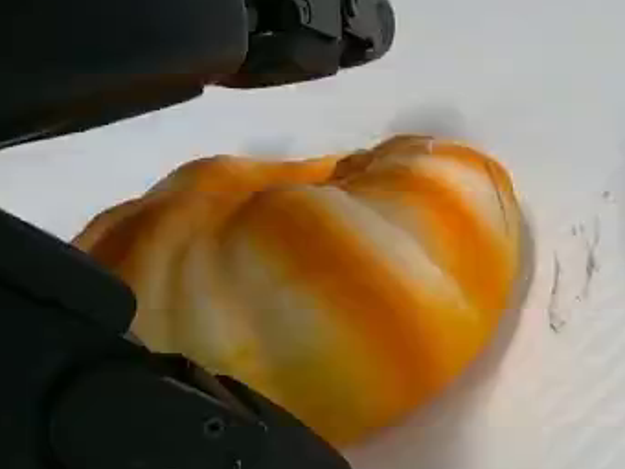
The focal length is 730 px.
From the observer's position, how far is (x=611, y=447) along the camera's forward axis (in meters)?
0.118

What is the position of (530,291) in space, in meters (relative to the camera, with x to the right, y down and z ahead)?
(0.044, 0.012, 0.150)

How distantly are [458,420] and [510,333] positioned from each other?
21mm

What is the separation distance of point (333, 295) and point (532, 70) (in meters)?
0.113

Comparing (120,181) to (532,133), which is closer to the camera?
(532,133)

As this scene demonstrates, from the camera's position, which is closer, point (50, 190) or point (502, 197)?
point (502, 197)

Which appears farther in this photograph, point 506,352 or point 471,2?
point 471,2

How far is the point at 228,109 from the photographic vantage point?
28.3 centimetres

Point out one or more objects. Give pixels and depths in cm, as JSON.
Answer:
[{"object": "bread", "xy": [342, 278], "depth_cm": 13.1}]

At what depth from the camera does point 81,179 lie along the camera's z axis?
11.74 inches

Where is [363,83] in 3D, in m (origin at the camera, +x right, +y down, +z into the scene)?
(0.017, -0.051, 0.249)

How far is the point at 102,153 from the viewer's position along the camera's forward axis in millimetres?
310

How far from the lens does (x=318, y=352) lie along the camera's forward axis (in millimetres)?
129

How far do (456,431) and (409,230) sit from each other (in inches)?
1.49

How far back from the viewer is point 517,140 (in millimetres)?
188

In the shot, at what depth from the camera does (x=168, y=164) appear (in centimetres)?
26.9

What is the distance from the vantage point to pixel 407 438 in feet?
0.445

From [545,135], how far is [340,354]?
89 mm
